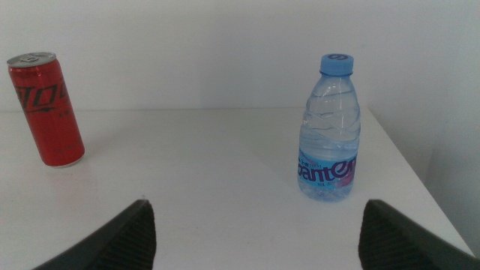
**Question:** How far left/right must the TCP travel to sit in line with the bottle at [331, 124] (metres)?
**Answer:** Maybe 0.090 metres to the right.

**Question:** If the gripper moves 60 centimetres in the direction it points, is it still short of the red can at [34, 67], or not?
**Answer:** nope

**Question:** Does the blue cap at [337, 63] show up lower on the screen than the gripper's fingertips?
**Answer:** Nope.

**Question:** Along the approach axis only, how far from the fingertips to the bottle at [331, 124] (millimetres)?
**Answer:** About 244 millimetres along the axis.

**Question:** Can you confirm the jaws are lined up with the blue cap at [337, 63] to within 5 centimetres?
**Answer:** nope

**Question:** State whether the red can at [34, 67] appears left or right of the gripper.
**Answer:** Hmm, left.

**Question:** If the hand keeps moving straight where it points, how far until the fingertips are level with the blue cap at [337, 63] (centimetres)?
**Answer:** The blue cap at [337, 63] is 24.1 centimetres ahead.

